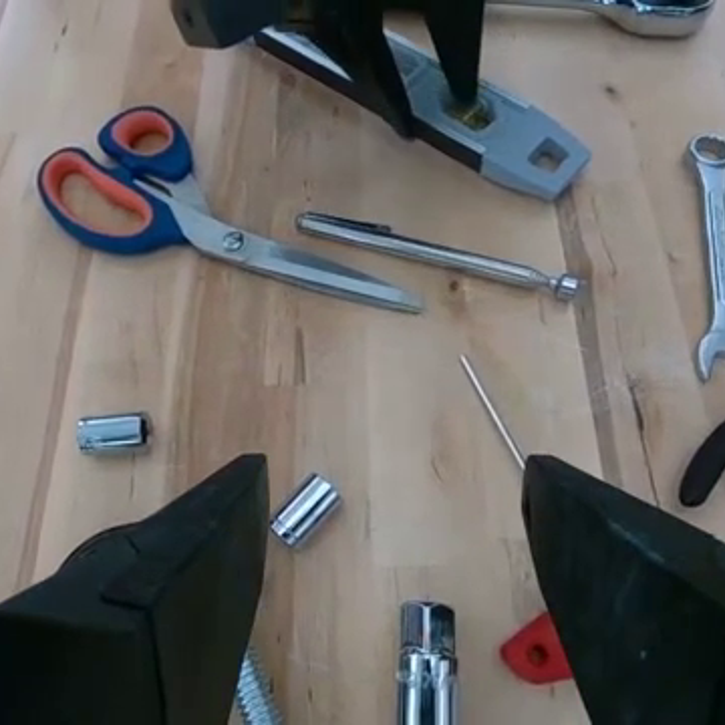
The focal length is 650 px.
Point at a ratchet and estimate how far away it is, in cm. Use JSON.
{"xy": [367, 234], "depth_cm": 29.8}
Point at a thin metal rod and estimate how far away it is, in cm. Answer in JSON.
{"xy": [510, 444], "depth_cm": 25.7}
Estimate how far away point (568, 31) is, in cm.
35.2
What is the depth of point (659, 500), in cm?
24.4
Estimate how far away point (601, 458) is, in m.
0.252
